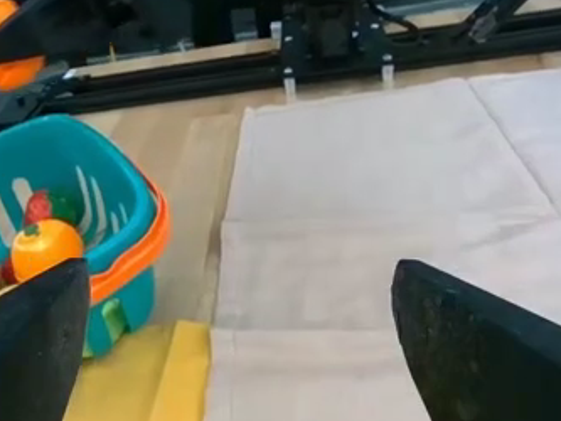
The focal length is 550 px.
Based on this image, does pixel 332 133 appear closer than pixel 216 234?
No

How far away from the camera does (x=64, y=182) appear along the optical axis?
0.44 m

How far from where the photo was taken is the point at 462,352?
8.7 centimetres

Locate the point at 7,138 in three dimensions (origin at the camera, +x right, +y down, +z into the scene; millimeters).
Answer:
(-223, -58, 417)

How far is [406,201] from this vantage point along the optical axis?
1.414ft

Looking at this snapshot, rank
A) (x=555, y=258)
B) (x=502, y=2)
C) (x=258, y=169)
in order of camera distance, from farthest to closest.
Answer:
1. (x=502, y=2)
2. (x=258, y=169)
3. (x=555, y=258)

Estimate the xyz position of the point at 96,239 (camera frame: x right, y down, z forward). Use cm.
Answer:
(-14.9, 2.4, 42.6)

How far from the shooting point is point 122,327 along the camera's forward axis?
33.2 centimetres

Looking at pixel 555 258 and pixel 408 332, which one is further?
pixel 555 258

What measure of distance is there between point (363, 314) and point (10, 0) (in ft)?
0.95

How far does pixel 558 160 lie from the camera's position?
1.481 feet

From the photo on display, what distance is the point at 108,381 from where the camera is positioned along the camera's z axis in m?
0.32

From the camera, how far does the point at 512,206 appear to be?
414mm

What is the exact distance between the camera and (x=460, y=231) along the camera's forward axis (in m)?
0.40

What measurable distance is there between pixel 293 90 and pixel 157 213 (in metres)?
0.35

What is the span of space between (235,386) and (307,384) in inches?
1.58

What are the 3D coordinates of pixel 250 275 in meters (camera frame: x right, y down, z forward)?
(-0.023, 0.045, 0.384)

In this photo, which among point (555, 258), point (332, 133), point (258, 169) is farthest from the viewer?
point (332, 133)

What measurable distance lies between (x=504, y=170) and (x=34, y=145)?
14.73 inches

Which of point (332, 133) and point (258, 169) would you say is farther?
point (332, 133)

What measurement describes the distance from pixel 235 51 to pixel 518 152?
1.315 ft

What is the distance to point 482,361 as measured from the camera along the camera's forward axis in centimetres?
8.3

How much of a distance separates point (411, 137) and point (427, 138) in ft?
0.04
